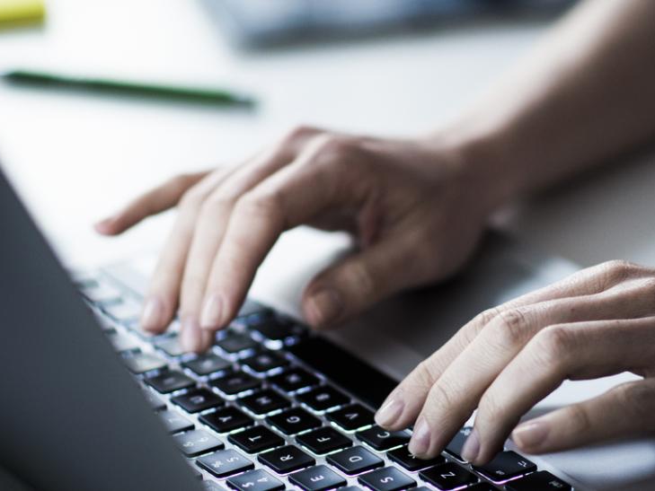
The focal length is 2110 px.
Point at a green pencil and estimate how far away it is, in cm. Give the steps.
Pixel: (133, 87)
Edges: (1, 75), (254, 101)
Apparent size = sqrt((254 - 1)^2 + (101 - 75)^2) = 254 px
Physical size: about 13.5 cm
Depth = focal length * physical size / apparent size = 2110 * 13.5 / 254 = 112.1 cm
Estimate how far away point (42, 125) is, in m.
1.077
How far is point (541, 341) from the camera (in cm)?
68.7
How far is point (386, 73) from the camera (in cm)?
116.8
